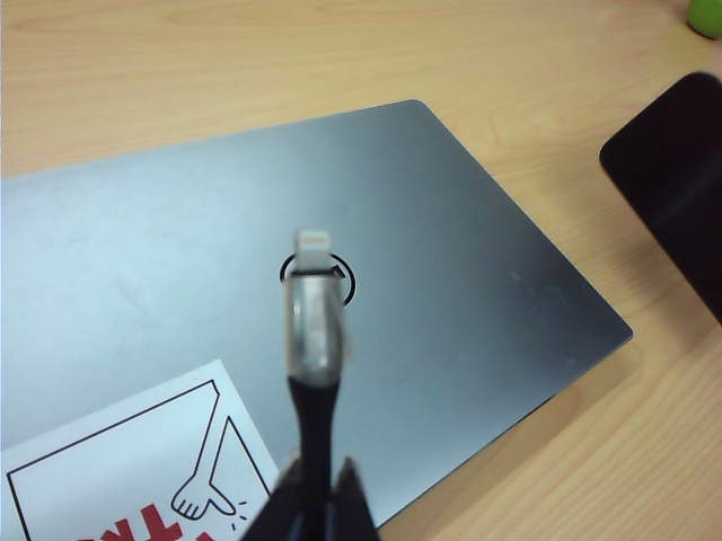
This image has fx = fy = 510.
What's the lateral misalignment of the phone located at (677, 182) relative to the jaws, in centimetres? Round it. Roughly 20 cm to the right.
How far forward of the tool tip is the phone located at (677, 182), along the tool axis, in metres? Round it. 0.25 m forward.
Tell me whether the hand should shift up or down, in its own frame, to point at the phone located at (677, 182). Move down.
